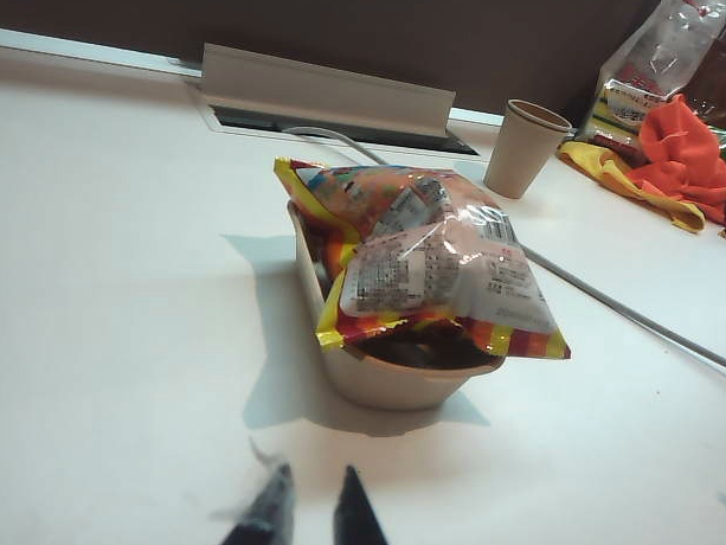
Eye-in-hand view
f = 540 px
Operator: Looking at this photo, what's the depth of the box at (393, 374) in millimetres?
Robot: 270 millimeters
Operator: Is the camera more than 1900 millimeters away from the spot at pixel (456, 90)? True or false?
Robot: false
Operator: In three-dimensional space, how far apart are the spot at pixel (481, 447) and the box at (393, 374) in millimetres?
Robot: 81 millimeters
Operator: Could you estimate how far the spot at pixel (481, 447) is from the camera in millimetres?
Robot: 309 millimeters
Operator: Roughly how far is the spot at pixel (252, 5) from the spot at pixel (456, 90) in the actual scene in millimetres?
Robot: 343 millimeters
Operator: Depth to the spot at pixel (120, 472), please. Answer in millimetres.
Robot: 233 millimeters
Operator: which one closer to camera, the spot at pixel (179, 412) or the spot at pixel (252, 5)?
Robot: the spot at pixel (179, 412)
